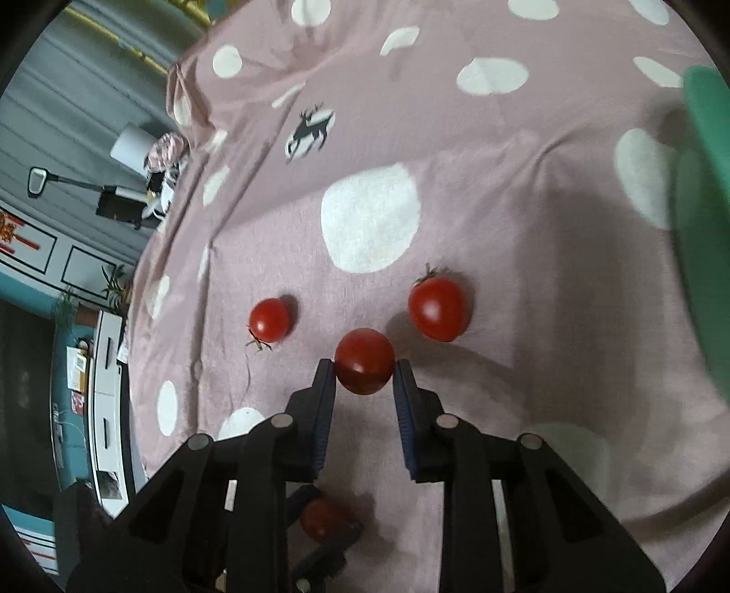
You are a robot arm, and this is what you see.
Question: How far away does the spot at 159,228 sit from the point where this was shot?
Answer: 40.2 centimeters.

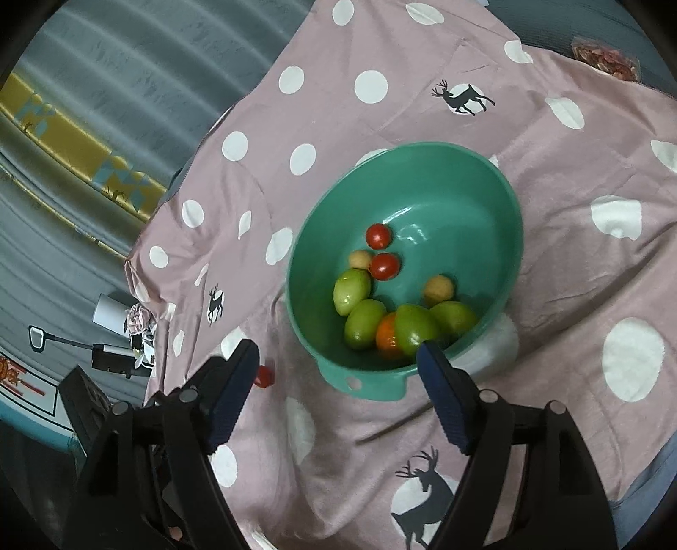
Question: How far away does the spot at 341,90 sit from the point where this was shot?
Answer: 41.2 centimeters.

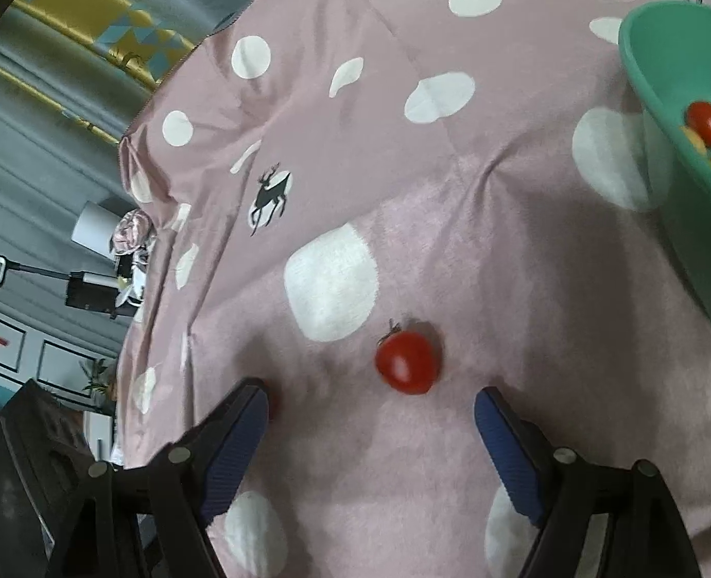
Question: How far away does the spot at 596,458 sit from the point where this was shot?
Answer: 7.3 centimeters.

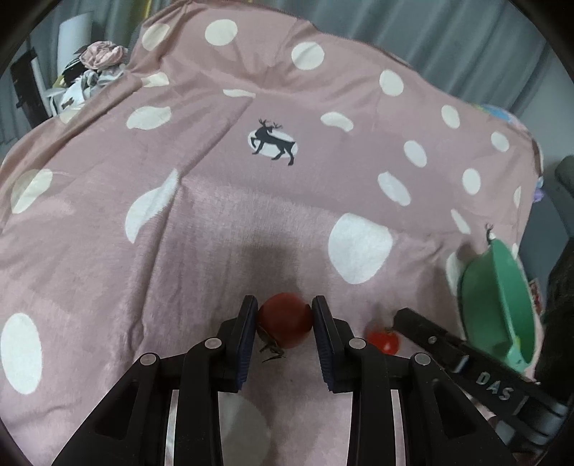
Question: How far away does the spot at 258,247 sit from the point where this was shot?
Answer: 16.4 centimeters.

